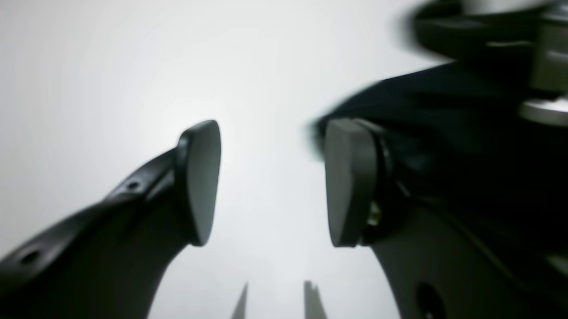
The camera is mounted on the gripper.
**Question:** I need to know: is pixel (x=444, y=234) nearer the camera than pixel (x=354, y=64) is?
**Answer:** yep

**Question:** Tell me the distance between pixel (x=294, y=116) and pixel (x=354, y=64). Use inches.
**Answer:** ~4 inches

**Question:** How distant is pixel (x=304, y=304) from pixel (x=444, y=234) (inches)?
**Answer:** ~7 inches

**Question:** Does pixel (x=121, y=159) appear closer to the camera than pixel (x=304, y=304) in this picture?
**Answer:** nope

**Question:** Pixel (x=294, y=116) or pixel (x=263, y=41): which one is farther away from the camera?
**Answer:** pixel (x=263, y=41)

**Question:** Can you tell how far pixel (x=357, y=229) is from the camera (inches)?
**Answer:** ~4 inches

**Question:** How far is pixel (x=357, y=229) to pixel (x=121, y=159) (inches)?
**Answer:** ~10 inches

